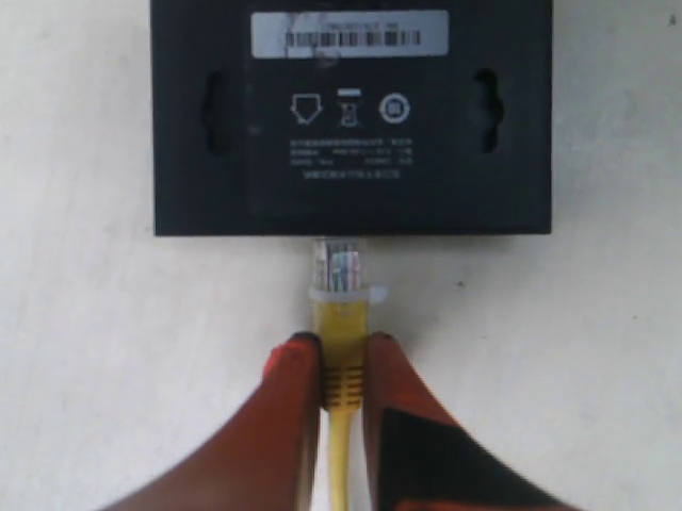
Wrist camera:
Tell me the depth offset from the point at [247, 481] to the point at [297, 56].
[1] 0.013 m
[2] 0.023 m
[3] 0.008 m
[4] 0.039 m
4
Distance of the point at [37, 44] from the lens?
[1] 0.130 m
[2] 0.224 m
1
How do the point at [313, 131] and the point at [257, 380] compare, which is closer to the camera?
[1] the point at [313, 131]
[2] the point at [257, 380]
1
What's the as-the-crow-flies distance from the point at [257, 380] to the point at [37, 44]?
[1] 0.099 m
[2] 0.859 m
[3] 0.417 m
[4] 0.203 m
1
